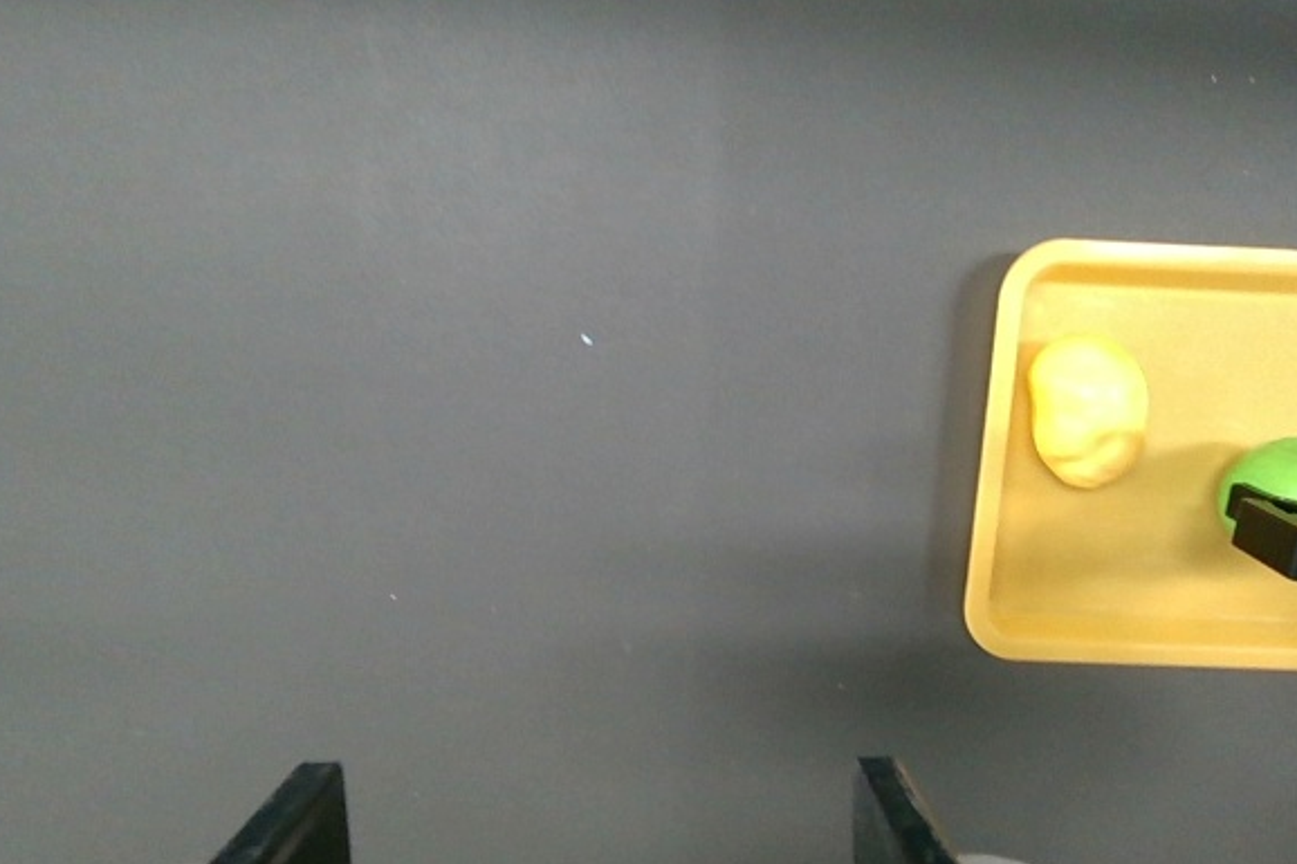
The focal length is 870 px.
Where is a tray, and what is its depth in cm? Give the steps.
Position in the image: (1127, 573)
Edge pixels: (1165, 662), (1181, 247)
Size in the image = √((1181 - 1165)² + (662 - 247)²) = 415 px
Physical size ≈ 26.2 cm
Distance = focal length × physical size / size in the image = 870 × 26.2 / 415 = 54.9 cm
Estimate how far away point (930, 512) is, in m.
0.574
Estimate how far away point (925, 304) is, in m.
0.548
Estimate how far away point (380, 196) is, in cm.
53.5
